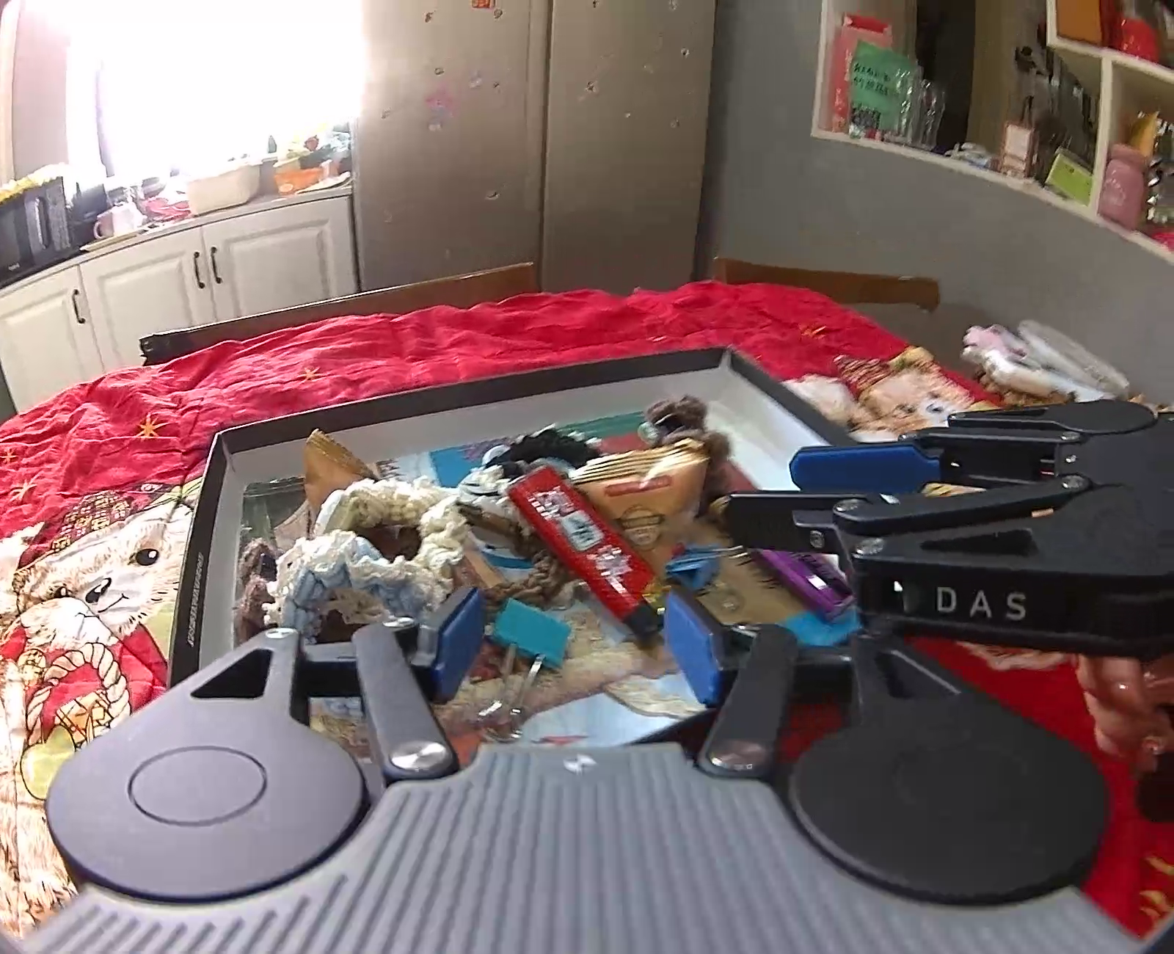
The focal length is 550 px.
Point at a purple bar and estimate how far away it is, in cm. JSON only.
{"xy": [803, 583], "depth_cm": 21.7}
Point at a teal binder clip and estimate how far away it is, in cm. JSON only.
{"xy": [530, 632], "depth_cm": 18.6}
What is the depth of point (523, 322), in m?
0.453
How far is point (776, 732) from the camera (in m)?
0.064
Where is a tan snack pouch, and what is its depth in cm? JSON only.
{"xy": [646, 491], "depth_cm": 22.1}
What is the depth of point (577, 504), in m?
0.217
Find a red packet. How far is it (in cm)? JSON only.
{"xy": [579, 542], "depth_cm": 20.5}
